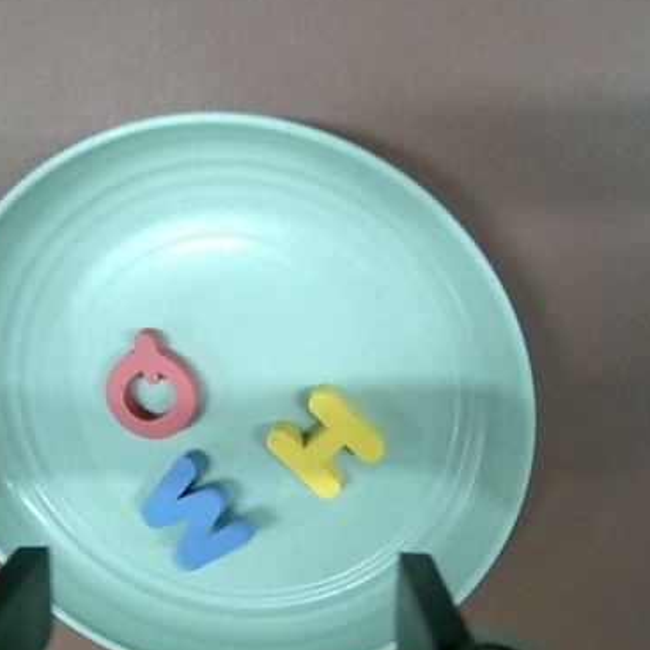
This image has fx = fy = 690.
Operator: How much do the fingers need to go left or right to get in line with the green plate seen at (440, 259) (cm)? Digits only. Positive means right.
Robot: 6.3
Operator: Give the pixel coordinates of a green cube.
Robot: Not in this picture.
